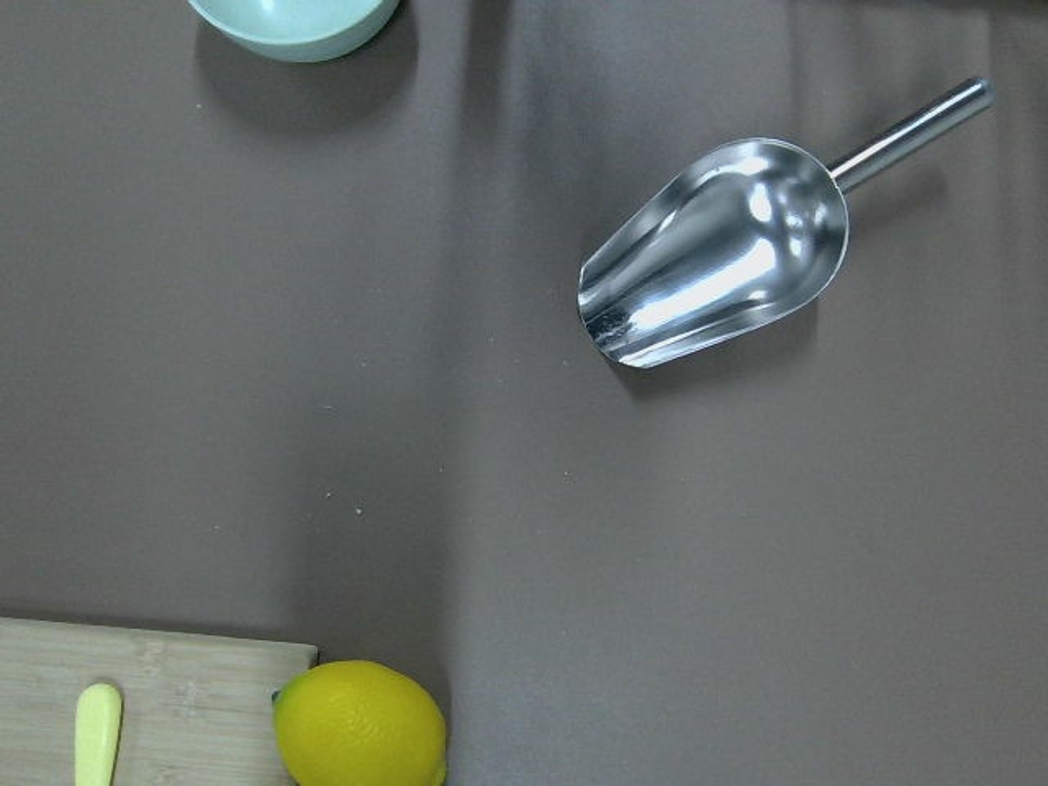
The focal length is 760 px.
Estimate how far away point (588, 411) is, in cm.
42.7
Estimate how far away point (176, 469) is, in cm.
42.7
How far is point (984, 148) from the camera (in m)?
0.442
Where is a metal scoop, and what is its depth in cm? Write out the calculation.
Location: (740, 241)
Endpoints: (581, 316), (921, 146)
Apparent size = √((921 − 581)² + (316 − 146)²) = 380 px
Actual size ≈ 20.1 cm
Distance from the camera = focal length × actual size / apparent size = 760 × 20.1 / 380 = 40.2 cm
